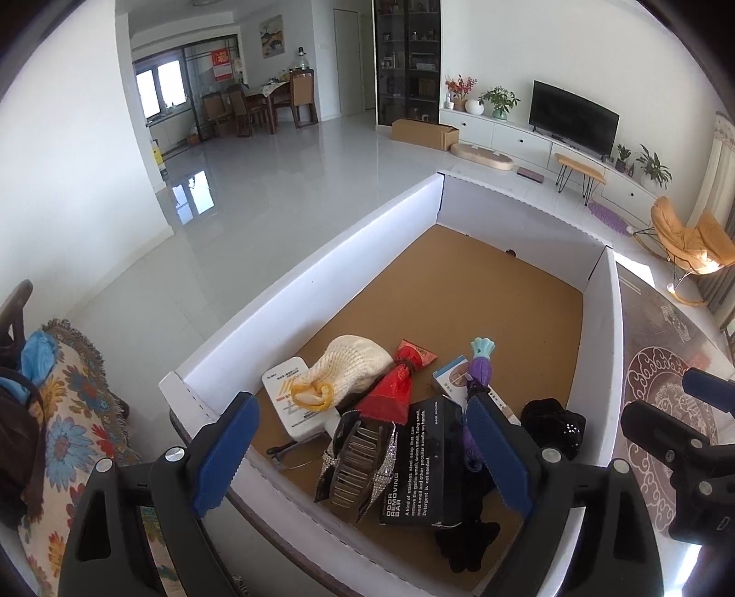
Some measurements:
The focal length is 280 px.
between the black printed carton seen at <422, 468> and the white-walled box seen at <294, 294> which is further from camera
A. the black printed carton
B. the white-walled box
B
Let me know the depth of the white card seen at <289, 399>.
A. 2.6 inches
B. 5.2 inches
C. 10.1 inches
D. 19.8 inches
C
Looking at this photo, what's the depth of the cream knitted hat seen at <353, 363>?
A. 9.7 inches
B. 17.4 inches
A
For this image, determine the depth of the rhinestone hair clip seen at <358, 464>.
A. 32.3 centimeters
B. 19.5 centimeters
B
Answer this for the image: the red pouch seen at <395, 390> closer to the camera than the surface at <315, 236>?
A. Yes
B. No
A
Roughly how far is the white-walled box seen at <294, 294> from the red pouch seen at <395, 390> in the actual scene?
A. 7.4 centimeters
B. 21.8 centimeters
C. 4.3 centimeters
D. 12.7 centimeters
D
